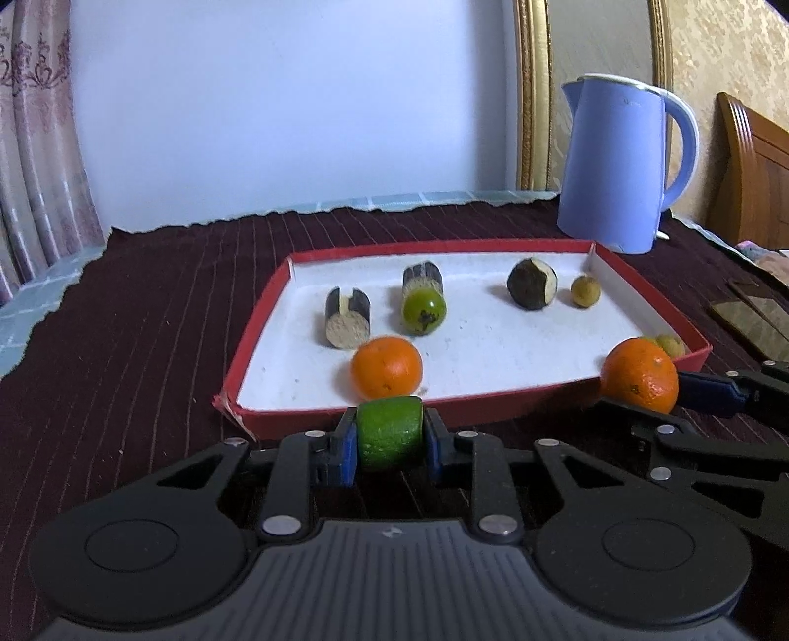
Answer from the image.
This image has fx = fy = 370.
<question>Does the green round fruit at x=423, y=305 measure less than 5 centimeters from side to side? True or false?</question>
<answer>True.</answer>
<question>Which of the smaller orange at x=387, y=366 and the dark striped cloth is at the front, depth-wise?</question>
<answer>The smaller orange at x=387, y=366 and the dark striped cloth differ in depth, and the closer of them is the smaller orange.</answer>
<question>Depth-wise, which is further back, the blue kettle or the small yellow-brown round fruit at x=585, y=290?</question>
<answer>Ranking the blue kettle and the small yellow-brown round fruit at x=585, y=290 by depth, the farther comes out as the blue kettle.</answer>
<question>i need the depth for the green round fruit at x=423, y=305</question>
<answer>The green round fruit at x=423, y=305 has a depth from the camera of 25.9 centimeters.</answer>
